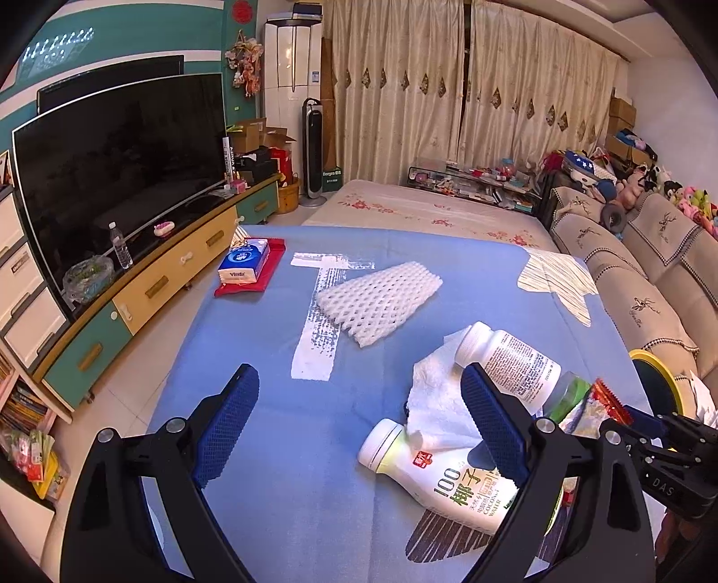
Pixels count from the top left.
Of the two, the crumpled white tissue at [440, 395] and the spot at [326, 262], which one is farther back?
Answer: the spot at [326, 262]
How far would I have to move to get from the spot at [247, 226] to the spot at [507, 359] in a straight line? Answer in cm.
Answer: 41.5 cm
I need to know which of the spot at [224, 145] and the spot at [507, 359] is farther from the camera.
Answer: the spot at [224, 145]
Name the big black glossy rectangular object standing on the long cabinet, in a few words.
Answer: A flat-screen TV
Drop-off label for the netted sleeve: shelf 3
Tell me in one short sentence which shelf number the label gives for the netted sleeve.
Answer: The netted sleeve should go on shelf 3.
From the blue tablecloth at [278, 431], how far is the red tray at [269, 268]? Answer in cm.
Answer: 22.6 cm
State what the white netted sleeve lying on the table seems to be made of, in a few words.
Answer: Plastic foam
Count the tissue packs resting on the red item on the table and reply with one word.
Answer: One
